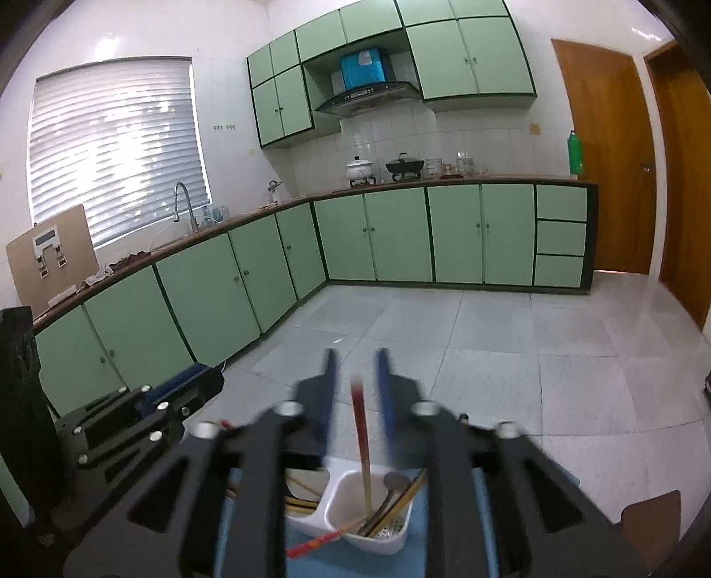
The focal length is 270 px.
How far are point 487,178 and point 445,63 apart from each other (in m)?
0.845

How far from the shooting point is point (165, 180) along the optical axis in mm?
1477

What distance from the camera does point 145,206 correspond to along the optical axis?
137.1 centimetres

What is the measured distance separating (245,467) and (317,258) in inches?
87.66

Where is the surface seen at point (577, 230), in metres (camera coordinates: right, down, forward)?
(1.393, -0.381, 1.274)

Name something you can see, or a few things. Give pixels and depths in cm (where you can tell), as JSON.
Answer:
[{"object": "metal spoon", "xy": [393, 483], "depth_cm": 19.7}, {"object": "blue mat", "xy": [311, 565]}, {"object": "red-and-wood chopstick", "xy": [362, 445]}]

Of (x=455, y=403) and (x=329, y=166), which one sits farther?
(x=329, y=166)

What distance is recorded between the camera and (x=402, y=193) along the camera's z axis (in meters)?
1.753

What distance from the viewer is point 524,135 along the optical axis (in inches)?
61.48

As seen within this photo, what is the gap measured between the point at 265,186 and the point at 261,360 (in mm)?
1635

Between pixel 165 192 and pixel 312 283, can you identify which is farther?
pixel 312 283

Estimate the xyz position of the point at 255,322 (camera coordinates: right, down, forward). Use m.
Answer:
(-0.643, 0.198, 1.636)

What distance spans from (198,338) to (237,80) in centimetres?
228.1

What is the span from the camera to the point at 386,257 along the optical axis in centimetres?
203.4

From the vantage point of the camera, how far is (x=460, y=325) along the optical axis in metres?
1.478

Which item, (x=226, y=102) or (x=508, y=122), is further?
(x=226, y=102)

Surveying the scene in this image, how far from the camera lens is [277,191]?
2338mm

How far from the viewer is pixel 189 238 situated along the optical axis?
123.2 centimetres
